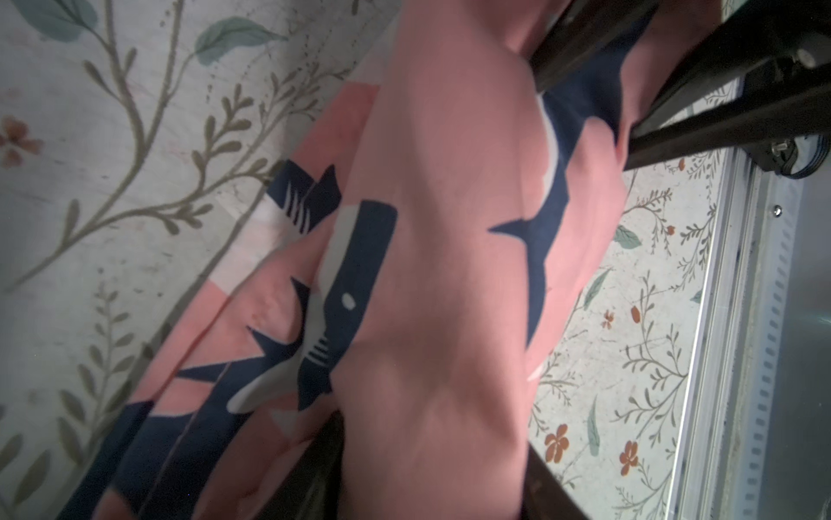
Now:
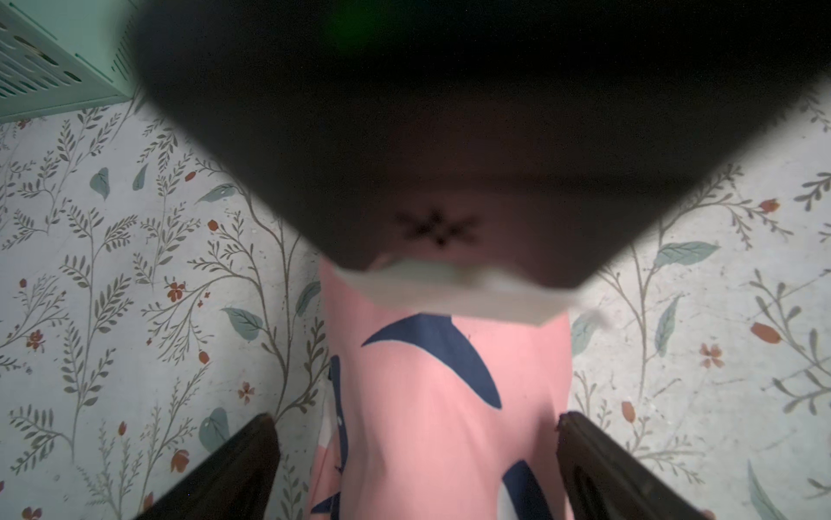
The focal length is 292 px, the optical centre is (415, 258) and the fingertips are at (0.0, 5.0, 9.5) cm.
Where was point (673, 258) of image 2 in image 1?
[618, 238]
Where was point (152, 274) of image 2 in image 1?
out of view
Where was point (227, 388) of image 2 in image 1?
out of view
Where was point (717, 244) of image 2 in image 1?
[641, 242]
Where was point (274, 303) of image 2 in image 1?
[142, 2]
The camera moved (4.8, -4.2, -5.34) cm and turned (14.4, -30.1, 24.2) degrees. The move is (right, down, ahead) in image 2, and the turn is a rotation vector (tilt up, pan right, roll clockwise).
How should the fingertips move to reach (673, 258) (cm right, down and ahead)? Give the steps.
Same point in image 1: (618, 238)
Lens distortion: small
Corrected for the turn = (618, 238) rotated by (-14.4, 30.1, -24.2) degrees = (963, 128)
Shift in x = 963 - 673 = 290 px
Pixels from centre = 963 - 415 = 548 px
Depth = (focal length × move right - pixels from centre × move ahead) / shift = (292 × 4.8 - 548 × (-5.34)) / 290 = (1401.6 - (-2926.32)) / 290 = 4327.92 / 290 = 14.9 cm
Right of the camera = (x - centre x) × depth / focal length = (673 - 415) × 14.9 / 292 = 13.2 cm
Down from the camera = (y - centre y) × depth / focal length = (258 - 258) × 14.9 / 292 = 0.0 cm
Offset = (right, down, depth) - fingertips = (13.2, 0.0, 14.9) - (0.0, 5.0, 9.5) = (13.2, -5.0, 5.4) cm
Between the fingers? no
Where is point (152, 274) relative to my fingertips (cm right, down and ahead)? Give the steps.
Same point in image 1: out of view, so can't triangulate
Estimated depth ≈ 20.4 cm
Right of the camera = (x - centre x) × depth / focal length = (152 - 415) × 20.4 / 292 = -18.4 cm
Down from the camera = (y - centre y) × depth / focal length = (274 - 258) × 20.4 / 292 = 1.1 cm
Offset = (right, down, depth) - fingertips = (-18.4, 1.1, 20.4) - (0.0, 5.0, 9.5) = (-18.4, -3.9, 10.9) cm
Between the fingers? no
